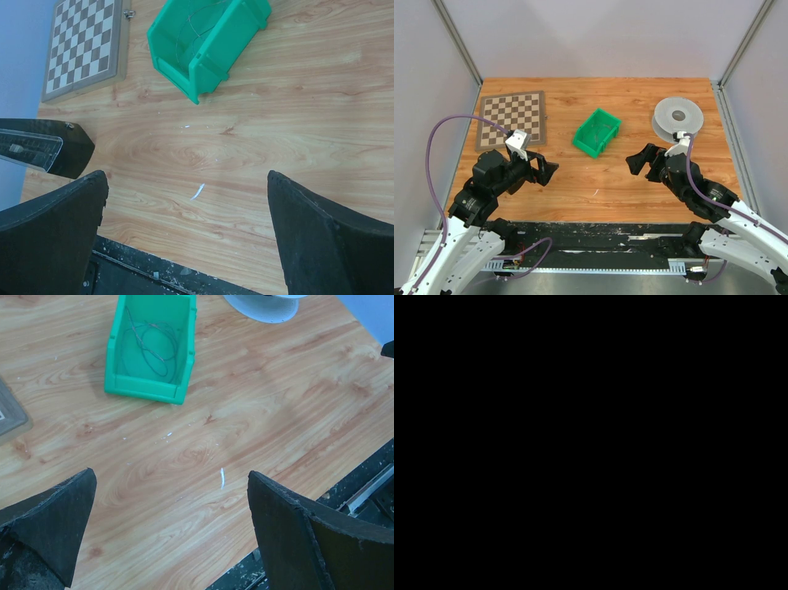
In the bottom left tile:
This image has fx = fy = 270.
Relative to the gripper, the green plastic bin at (144,390) is on the left.
Depth-wise, along the approach, the green plastic bin at (144,390) lies in front of the fingers by 0.230m.
